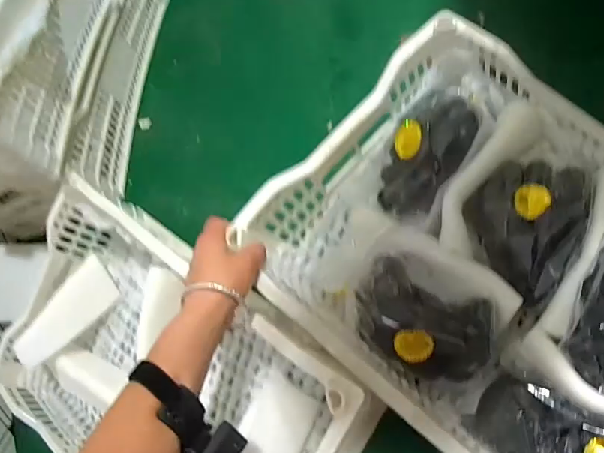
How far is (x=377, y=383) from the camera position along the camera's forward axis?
1.285 ft

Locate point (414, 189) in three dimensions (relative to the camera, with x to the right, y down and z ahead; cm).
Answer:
(11.5, -3.9, 46.8)

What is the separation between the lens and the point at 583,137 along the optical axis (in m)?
0.40

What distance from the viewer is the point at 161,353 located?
1.125 feet

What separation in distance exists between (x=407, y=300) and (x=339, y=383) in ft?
0.35

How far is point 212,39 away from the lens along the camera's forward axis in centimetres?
82.4

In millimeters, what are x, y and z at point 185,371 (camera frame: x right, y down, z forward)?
(-95, 107, 339)

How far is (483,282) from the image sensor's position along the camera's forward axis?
0.42 metres

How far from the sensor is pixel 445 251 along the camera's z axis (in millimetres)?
448

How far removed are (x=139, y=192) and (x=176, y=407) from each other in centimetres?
50.3

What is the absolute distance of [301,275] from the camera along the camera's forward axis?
20.94 inches

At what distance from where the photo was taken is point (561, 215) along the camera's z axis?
39.3cm

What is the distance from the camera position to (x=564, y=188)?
1.306ft

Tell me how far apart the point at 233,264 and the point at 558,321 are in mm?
313

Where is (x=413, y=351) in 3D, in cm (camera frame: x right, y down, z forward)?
(10.3, 11.8, 41.5)

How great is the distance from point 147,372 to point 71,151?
1.519 ft
